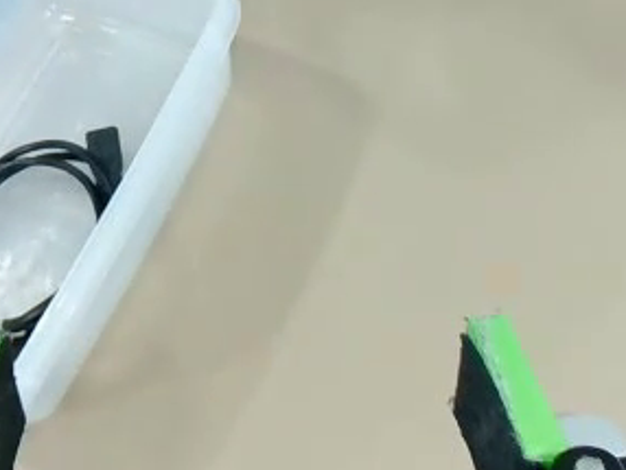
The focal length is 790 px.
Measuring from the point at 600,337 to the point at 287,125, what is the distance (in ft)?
0.859

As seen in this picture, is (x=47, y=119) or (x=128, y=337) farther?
(x=47, y=119)

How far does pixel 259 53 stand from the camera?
580 mm

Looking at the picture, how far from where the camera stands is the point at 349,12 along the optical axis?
1.925ft

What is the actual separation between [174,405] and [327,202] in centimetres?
17.0

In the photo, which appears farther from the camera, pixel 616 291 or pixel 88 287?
pixel 616 291

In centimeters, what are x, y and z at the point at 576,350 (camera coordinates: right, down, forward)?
(17.2, 7.8, 49.8)

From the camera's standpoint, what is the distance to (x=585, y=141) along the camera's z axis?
0.542 metres

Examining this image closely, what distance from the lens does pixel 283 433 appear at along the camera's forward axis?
0.494 m

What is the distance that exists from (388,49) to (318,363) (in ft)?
0.773

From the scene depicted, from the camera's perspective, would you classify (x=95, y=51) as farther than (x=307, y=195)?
Yes

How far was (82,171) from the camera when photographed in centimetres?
54.3

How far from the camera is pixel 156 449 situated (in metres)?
0.494

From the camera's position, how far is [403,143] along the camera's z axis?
0.550 m

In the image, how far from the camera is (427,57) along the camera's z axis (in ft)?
1.870

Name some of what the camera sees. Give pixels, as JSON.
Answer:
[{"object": "clear tub", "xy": [165, 158]}]

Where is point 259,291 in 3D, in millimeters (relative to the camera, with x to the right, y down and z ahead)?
(-35, 38, 524)

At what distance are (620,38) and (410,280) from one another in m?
0.251
